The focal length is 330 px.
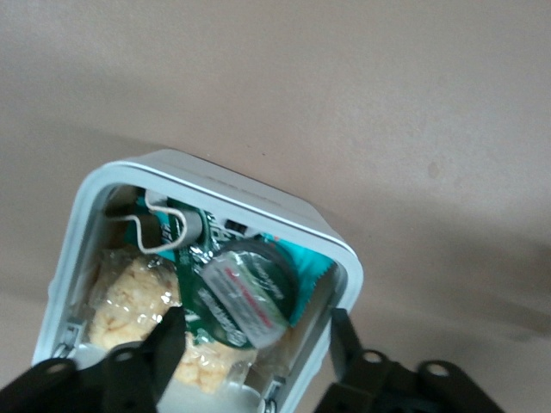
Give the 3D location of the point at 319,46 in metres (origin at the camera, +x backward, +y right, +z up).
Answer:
(-0.254, 0.032, 0.125)

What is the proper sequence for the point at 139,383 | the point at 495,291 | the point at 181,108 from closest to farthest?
1. the point at 139,383
2. the point at 181,108
3. the point at 495,291

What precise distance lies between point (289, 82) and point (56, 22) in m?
0.172

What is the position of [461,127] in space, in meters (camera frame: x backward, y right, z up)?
(-0.279, 0.154, 0.070)

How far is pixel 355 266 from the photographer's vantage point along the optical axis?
6.83 inches

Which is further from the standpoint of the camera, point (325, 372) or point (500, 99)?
point (325, 372)

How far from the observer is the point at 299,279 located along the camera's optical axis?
0.179 meters

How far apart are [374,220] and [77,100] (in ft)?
0.846

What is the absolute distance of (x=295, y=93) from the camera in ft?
0.858

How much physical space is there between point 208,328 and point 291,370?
2.34 inches

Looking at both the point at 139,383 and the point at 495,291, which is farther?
the point at 495,291

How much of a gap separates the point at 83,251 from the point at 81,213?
22 mm

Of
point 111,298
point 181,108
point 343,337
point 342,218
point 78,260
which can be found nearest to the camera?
point 343,337

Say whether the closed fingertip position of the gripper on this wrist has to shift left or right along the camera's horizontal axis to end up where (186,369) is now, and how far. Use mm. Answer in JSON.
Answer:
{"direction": "left", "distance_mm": 44}

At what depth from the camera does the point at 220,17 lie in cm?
24.3

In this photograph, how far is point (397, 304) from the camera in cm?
31.9

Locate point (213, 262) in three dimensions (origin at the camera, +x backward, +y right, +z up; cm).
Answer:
(-17.0, -3.3, -2.7)

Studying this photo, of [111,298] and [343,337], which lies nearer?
[343,337]

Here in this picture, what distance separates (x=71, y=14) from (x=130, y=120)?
0.080m

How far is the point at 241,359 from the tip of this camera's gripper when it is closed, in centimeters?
5.2

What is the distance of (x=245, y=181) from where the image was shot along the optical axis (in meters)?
0.245

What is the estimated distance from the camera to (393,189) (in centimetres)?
28.9

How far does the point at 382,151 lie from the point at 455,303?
17.1 centimetres

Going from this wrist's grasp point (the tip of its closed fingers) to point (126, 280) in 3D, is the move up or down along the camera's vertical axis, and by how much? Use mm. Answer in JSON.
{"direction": "up", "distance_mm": 22}

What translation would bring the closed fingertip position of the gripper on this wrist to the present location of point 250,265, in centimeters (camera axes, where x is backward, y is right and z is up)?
(-0.5, -0.3, 3.4)

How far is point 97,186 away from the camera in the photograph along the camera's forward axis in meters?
0.151

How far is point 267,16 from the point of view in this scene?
0.806ft
